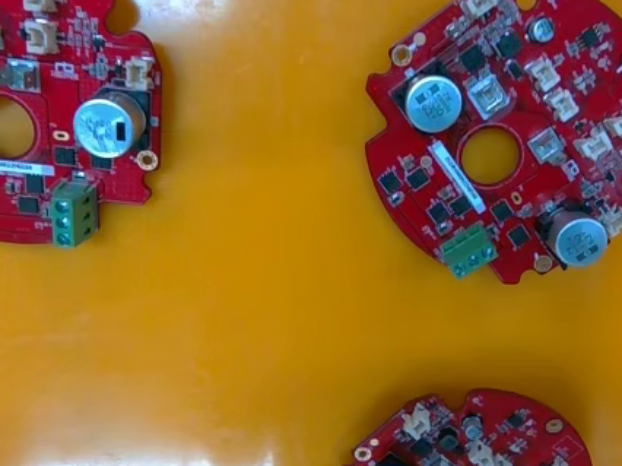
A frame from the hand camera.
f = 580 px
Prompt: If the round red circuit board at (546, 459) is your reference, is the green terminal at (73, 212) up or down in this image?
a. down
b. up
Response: b. up

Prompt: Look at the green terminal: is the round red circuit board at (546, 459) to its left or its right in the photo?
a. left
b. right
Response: b. right

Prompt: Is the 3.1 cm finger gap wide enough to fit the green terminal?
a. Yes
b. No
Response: a. Yes

